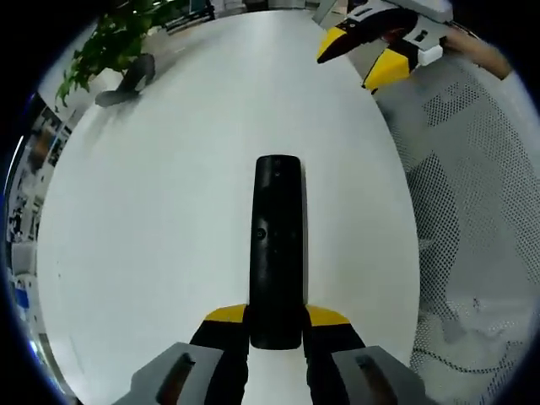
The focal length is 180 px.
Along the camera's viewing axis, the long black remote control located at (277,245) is 11.7 centimeters out.
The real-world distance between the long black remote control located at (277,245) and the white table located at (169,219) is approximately 10.9 centimeters.
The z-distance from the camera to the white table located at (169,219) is 14.8 centimeters.
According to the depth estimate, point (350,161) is 15.7 centimeters from the camera.
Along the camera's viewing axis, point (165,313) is 12.3 centimeters out.
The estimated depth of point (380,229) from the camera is 13.7 centimeters.
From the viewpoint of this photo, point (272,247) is 11.7 centimeters away.
